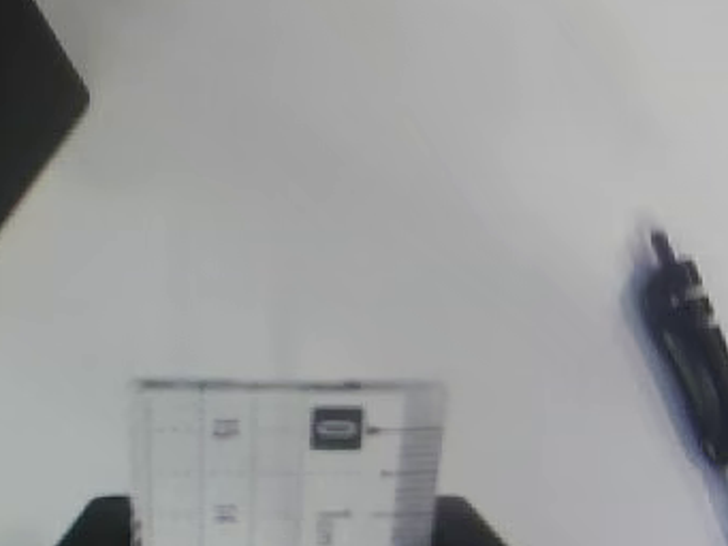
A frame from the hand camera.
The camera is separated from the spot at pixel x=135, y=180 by 28 cm.
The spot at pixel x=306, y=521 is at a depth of 12 cm.
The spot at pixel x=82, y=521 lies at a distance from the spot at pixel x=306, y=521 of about 3 cm.
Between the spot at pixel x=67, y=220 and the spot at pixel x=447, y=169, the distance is 10 cm.
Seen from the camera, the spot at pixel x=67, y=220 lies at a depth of 28 cm.
